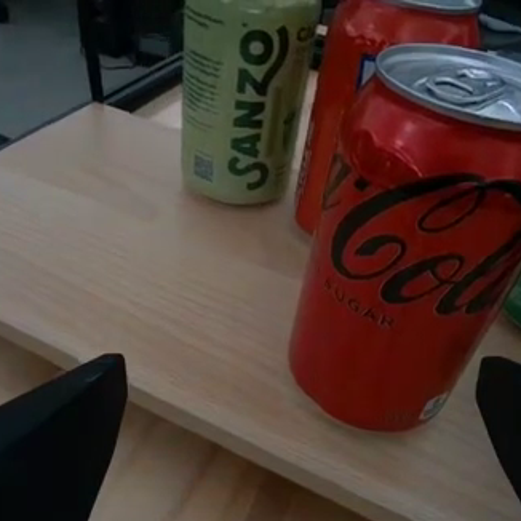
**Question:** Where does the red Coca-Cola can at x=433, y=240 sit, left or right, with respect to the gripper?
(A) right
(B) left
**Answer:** (A)

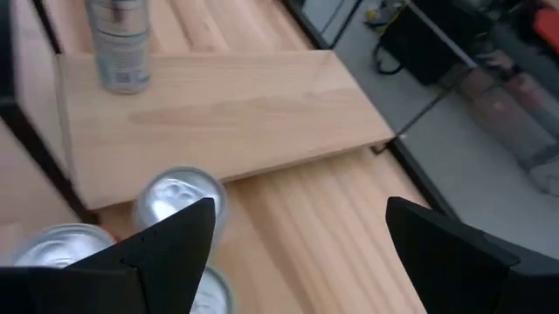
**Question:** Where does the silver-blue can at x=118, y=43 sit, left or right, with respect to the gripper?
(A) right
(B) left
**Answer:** (B)

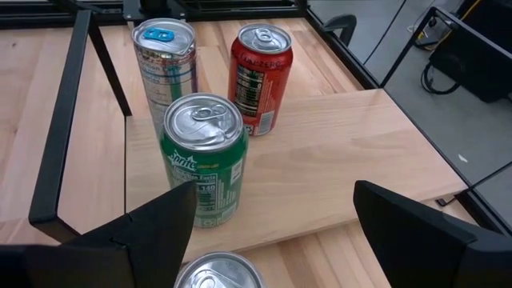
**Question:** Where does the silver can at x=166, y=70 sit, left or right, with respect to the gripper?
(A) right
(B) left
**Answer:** (B)

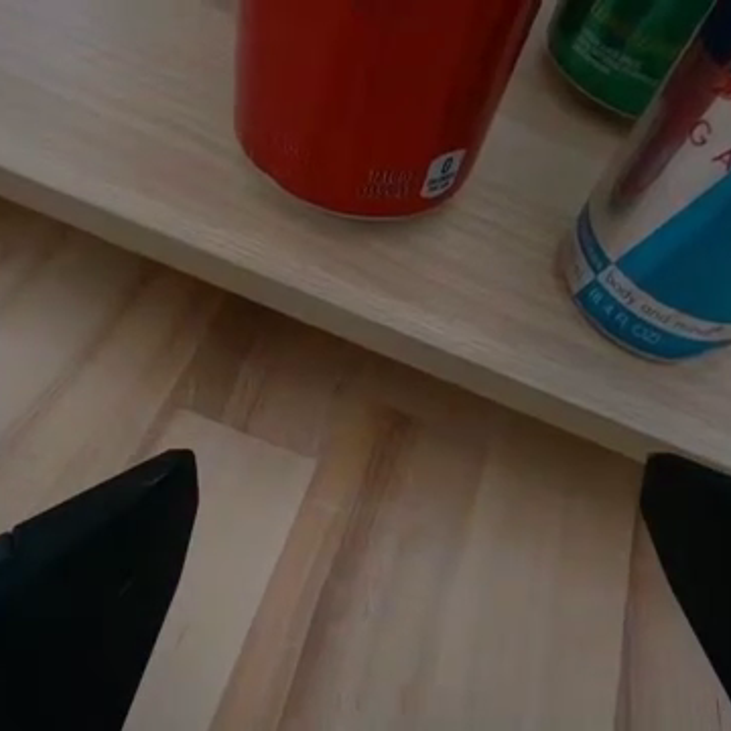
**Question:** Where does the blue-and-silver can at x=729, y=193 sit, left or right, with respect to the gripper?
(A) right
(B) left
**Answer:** (A)

